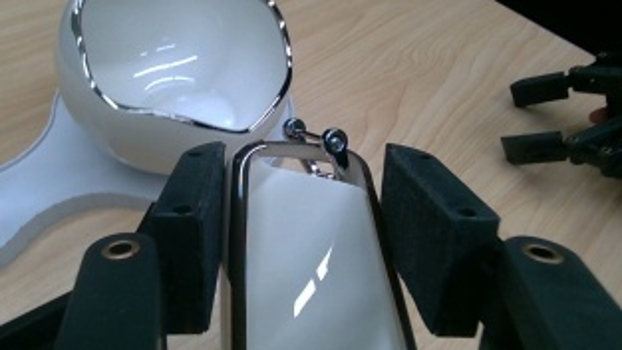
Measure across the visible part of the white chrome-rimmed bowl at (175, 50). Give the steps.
True size: about 13.0 cm
Edges: (56, 60), (291, 60)
Apparent size = 291 - 56 = 235 px
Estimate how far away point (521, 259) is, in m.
0.065
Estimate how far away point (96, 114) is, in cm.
20.9
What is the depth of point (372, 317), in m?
0.084
